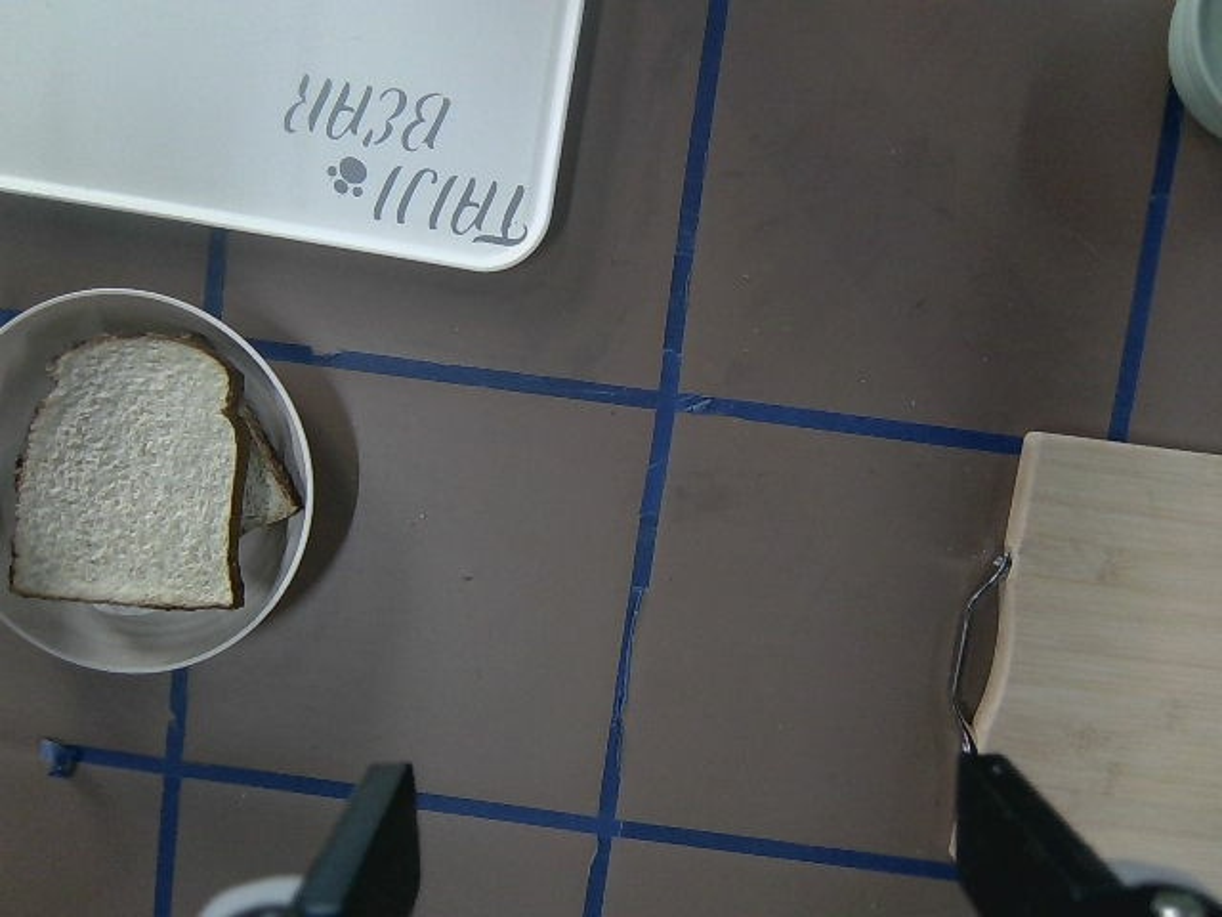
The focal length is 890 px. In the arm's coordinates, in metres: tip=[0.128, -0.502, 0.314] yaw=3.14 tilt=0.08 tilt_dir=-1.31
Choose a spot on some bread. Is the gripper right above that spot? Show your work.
Bread: at (134, 463)
Where the gripper would land: (652, 545)
Error right in the picture ~ -0.256 m
Error up in the picture ~ 0.052 m
Picture right, in the arm's axes = (cos(yaw), sin(yaw)) = (cos(3.14), sin(3.14)) = (-1.000, 0.002)
Picture up, in the arm's axes = (-sin(yaw), cos(yaw)) = (-0.002, -1.000)
Move = error right * picture right + error up * picture up = -0.256 * (-1.000, 0.002) + 0.052 * (-0.002, -1.000) = (0.256, -0.053) m
Target = tip + move = (0.128, -0.502) + (0.256, -0.053) = (0.384, -0.555) m
Length of the move = sqrt(0.256**2 + (-0.053)**2) = 0.261 m
Lined up (within 0.02 m)? 0.261 >= 0.02, so no
